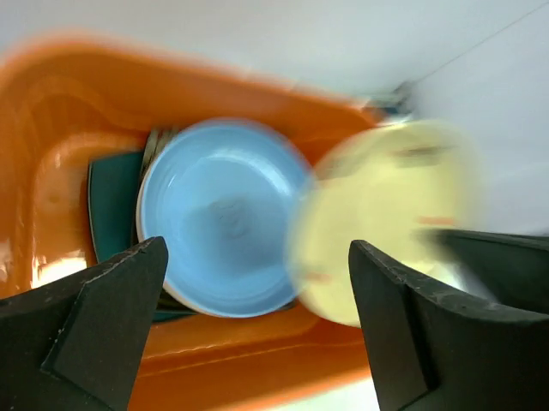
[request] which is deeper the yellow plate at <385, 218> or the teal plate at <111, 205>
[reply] The teal plate
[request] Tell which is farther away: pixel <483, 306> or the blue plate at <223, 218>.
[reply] The blue plate at <223, 218>
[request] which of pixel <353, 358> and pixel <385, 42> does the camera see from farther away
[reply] Pixel <385, 42>
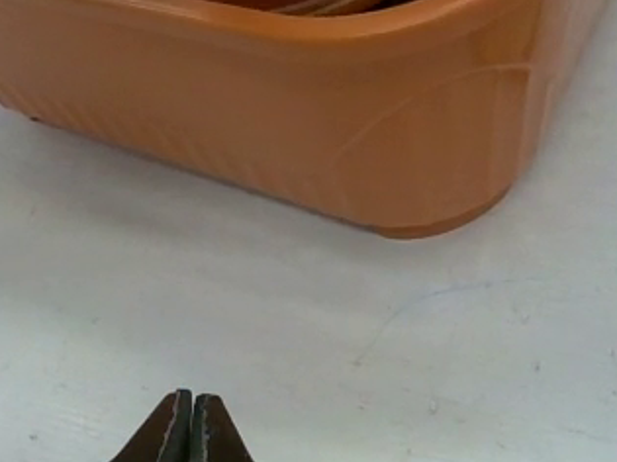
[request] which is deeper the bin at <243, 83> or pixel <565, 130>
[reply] Pixel <565, 130>
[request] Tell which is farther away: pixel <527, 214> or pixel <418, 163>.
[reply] Pixel <527, 214>
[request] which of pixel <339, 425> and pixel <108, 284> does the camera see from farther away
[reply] Pixel <108, 284>
